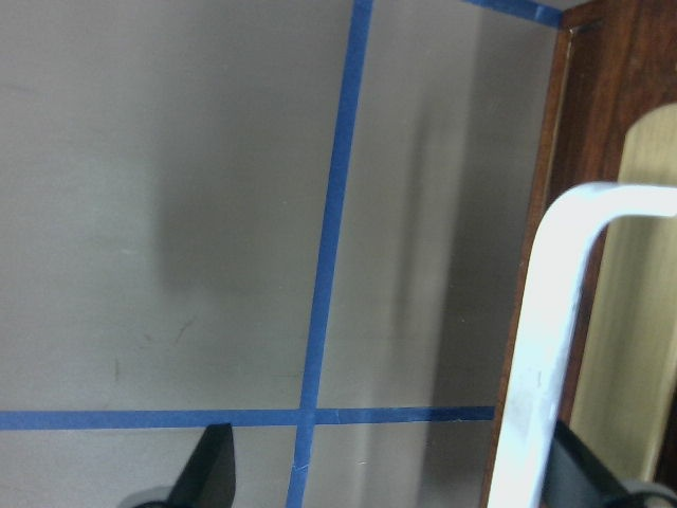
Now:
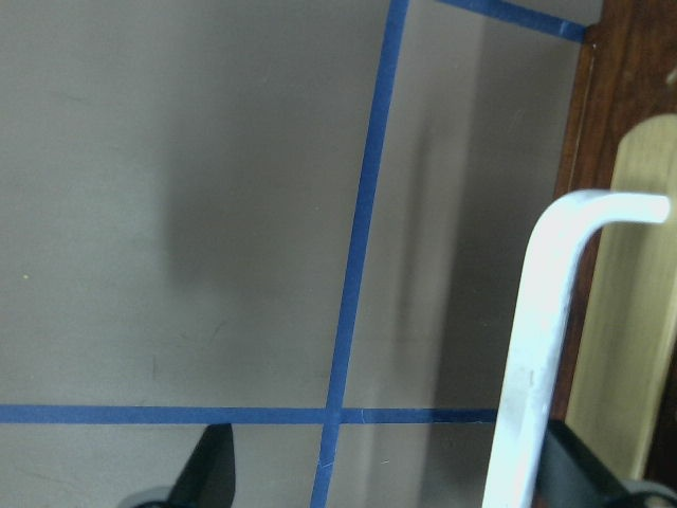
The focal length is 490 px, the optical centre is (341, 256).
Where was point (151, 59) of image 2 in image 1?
[104, 48]
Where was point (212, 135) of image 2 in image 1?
[171, 127]
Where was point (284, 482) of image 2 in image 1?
[257, 485]
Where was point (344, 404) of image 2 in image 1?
[318, 405]
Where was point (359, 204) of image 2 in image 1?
[329, 198]
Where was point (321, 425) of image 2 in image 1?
[294, 427]
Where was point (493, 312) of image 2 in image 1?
[472, 308]
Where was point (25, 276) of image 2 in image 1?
out of view
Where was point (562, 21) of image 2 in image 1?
[537, 5]
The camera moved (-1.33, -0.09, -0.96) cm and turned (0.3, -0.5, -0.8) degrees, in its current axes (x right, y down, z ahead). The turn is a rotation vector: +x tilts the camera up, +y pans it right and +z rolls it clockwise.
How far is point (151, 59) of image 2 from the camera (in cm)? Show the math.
Same point in image 1: (104, 48)
Lens distortion: small
Without the rotation = (104, 48) rotated by (-0.3, 0.5, 0.8) degrees = (113, 49)
Shift in x = 113 - 151 = -38 px
Pixels from centre = 113 - 341 = -228 px
Depth = (focal length * move right - pixels from centre * move ahead) / shift = (490 * (-1.33) - (-228) * (-0.96)) / (-38) = (-651.7 - 218.88) / (-38) = -870.58 / (-38) = 22.9 cm
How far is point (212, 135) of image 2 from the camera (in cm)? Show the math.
Same point in image 1: (171, 127)
Lens distortion: small
Without the rotation = (171, 127) rotated by (-0.3, 0.5, 0.8) degrees = (178, 128)
Shift in x = 178 - 212 = -34 px
Pixels from centre = 178 - 341 = -163 px
Depth = (focal length * move right - pixels from centre * move ahead) / shift = (490 * (-1.33) - (-163) * (-0.96)) / (-34) = (-651.7 - 156.48) / (-34) = -808.18 / (-34) = 23.8 cm
